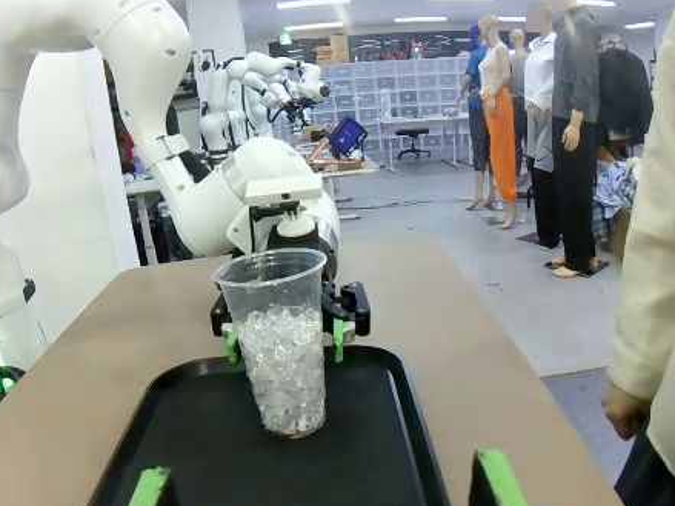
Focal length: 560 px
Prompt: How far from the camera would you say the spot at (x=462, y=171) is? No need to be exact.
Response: Roughly 638 cm.

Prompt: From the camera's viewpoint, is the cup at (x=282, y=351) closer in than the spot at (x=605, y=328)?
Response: Yep

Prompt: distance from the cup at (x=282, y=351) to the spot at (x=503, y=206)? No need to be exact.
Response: Roughly 471 cm.

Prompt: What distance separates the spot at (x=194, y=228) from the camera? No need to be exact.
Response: It's 66 cm away.

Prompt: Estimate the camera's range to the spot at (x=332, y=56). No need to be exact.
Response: It's about 576 cm away.

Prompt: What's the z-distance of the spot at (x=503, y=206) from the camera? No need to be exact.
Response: It's 485 cm away.

